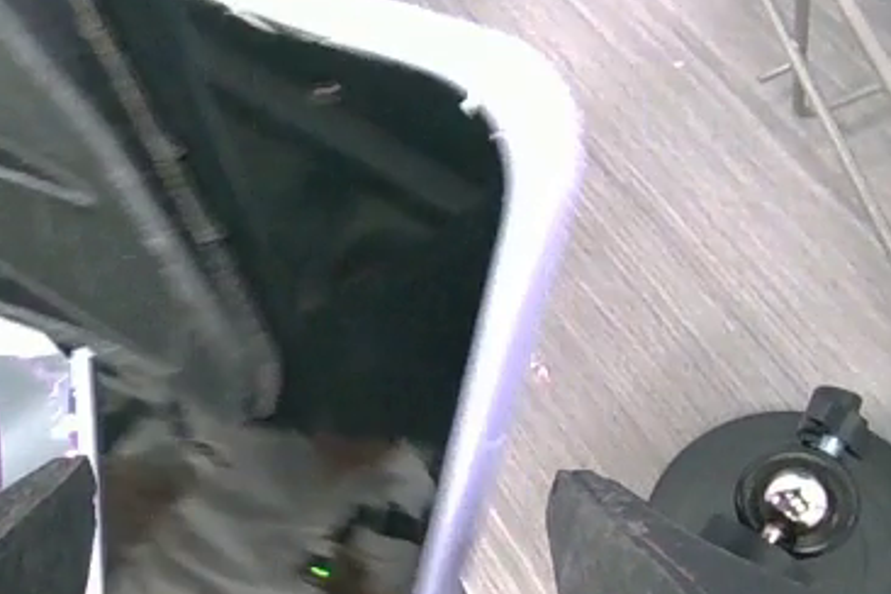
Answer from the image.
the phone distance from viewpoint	4.3 in.
